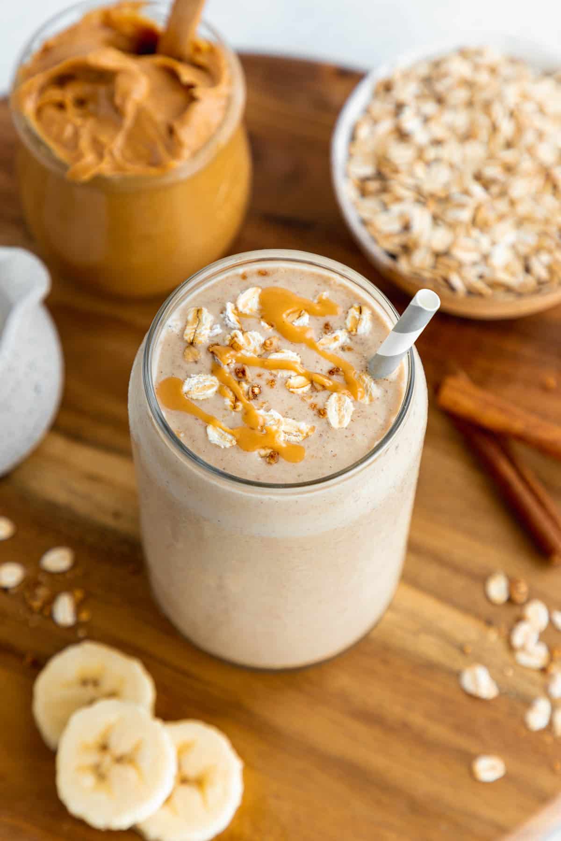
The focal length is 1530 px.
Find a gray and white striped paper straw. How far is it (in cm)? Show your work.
Pixel: (404, 334)
Edge pixels: (372, 378), (434, 292)
Apparent span = √((434 - 372)² + (378 - 292)²) = 106 px
Real span ≈ 2.6 cm
Distance from the camera = focal length × real span / apparent span = 1530 × 2.6 / 106 = 37.5 cm
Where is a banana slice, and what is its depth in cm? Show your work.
Pixel: (113, 765)
Edge pixels: (107, 828), (122, 701)
Apparent span = √((122 - 107)² + (828 - 701)²) = 128 px
Real span ≈ 3.7 cm
Distance from the camera = focal length × real span / apparent span = 1530 × 3.7 / 128 = 44.2 cm
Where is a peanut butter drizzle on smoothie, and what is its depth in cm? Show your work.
Pixel: (229, 383)
Edge pixels: (205, 422), (340, 310)
Apparent span = √((340 - 205)² + (422 - 310)²) = 175 px
Real span ≈ 4.5 cm
Distance from the camera = focal length × real span / apparent span = 1530 × 4.5 / 175 = 39.3 cm
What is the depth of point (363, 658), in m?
0.48
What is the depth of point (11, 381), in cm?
47.4
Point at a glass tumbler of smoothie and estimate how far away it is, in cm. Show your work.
Pixel: (273, 458)
Edge pixels: (273, 253), (276, 667)
Apparent span = √((276 - 273)² + (667 - 253)²) = 414 px
Real span ≈ 10.7 cm
Distance from the camera = focal length × real span / apparent span = 1530 × 10.7 / 414 = 39.5 cm
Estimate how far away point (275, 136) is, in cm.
57.4
